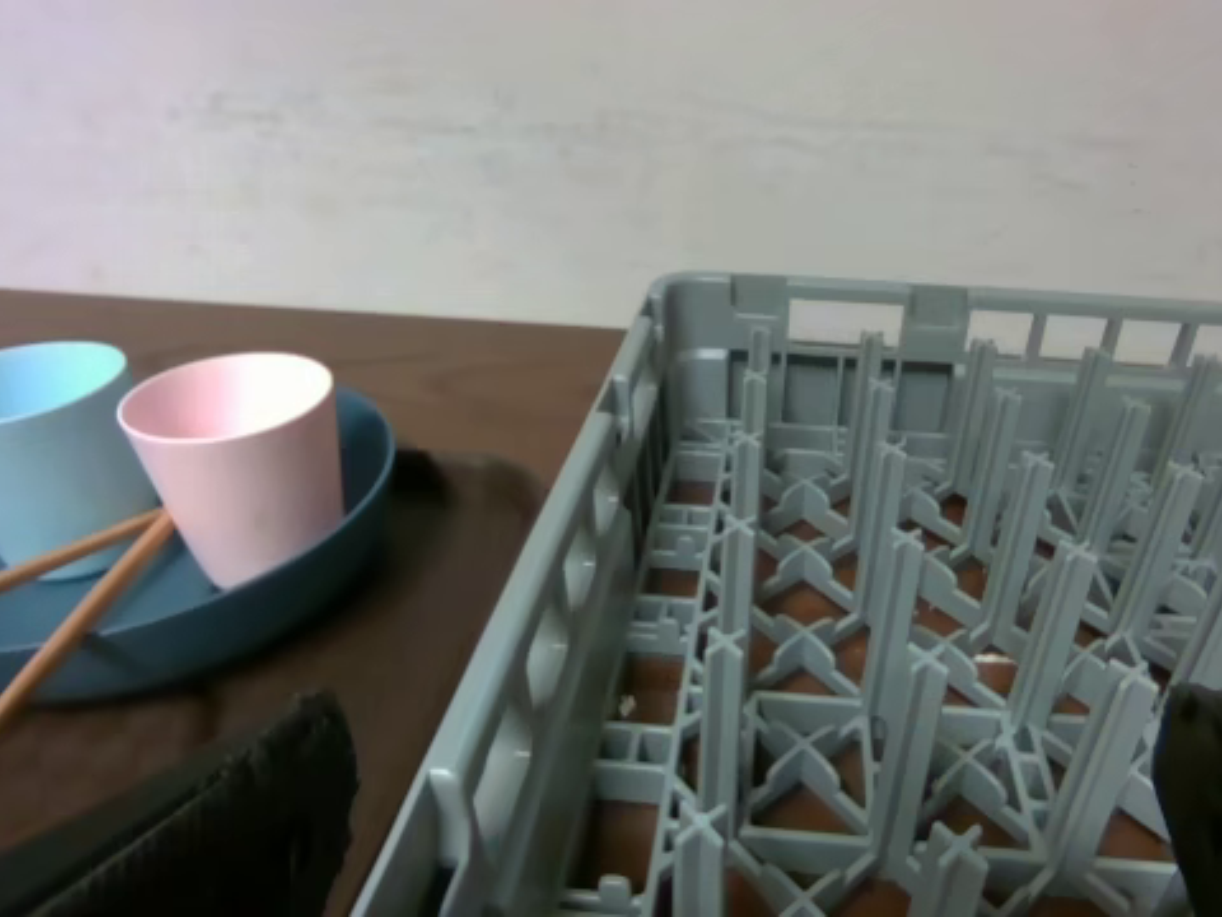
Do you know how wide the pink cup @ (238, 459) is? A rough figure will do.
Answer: 7 cm
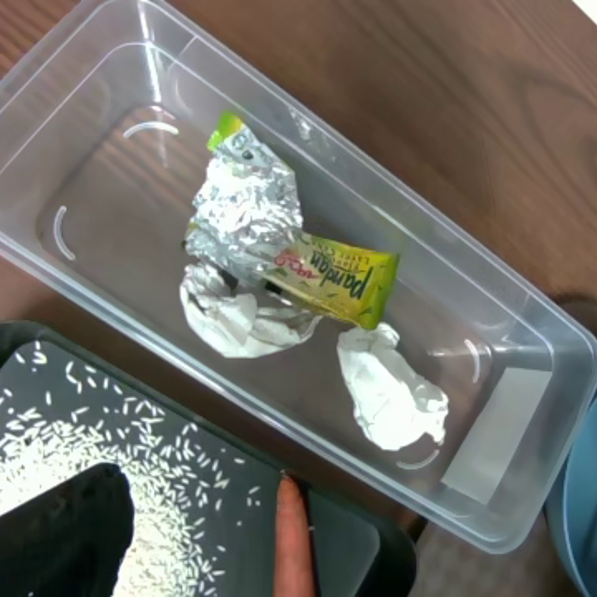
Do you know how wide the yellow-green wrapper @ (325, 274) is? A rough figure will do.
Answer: 7 cm
